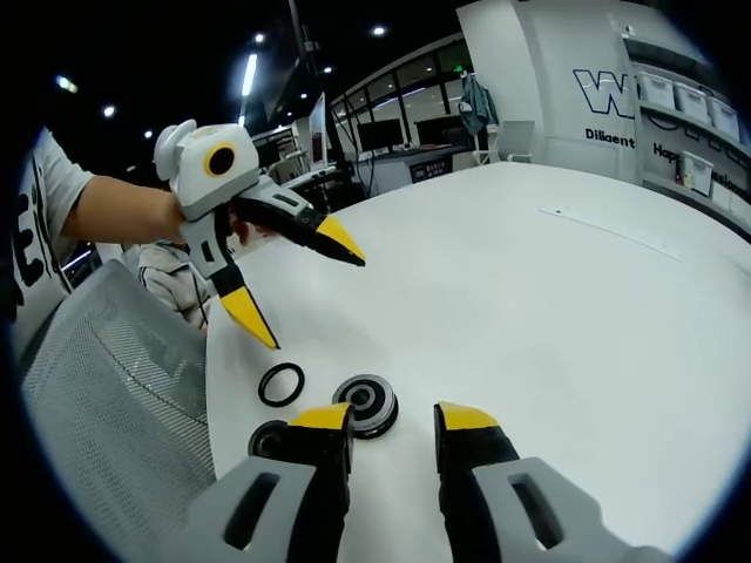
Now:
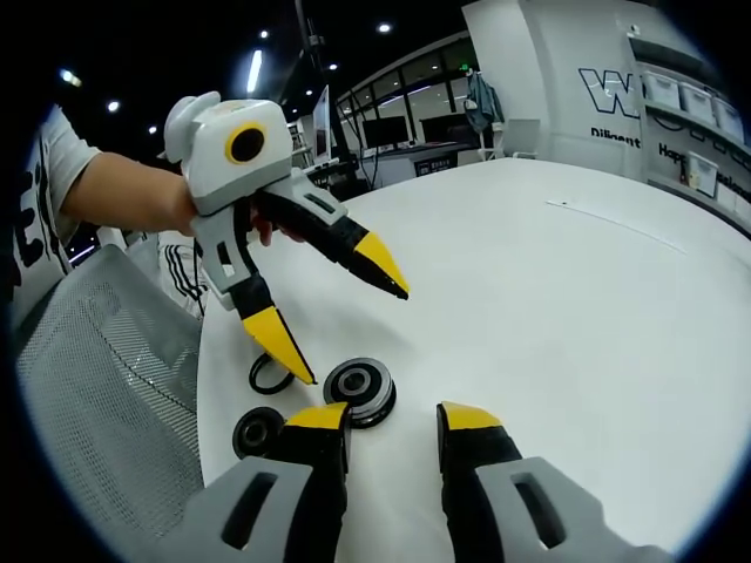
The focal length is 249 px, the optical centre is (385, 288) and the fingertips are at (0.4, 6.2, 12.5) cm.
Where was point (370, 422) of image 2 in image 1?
[375, 433]
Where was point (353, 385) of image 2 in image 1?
[360, 400]
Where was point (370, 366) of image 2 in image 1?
[374, 382]
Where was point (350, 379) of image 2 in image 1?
[356, 394]
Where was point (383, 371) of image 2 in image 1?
[386, 386]
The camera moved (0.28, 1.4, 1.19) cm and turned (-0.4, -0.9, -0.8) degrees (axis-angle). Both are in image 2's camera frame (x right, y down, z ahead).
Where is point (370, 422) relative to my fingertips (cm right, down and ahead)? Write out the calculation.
Same point in image 1: (375, 433)
Lens distortion: too large to triangulate
Depth by eye ≈ 12.6 cm
Right of the camera ≈ -0.9 cm
Down from the camera ≈ 7.5 cm
Offset = (right, down, depth) − fingertips = (-0.9, 7.5, 12.6) − (0.4, 6.2, 12.5) = (-1.3, 1.3, 0.1) cm
Would closing now pinch that exact spot? maybe
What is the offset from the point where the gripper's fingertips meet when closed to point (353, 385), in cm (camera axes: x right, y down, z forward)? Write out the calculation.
Same point in image 1: (360, 400)
Lens distortion: too large to triangulate
Depth by eye ≈ 13.6 cm
Right of the camera ≈ -1.9 cm
Down from the camera ≈ 5.6 cm
Offset = (right, down, depth) − fingertips = (-1.9, 5.6, 13.6) − (0.4, 6.2, 12.5) = (-2.3, -0.6, 1.1) cm
Would closing now pinch that exact spot? maybe
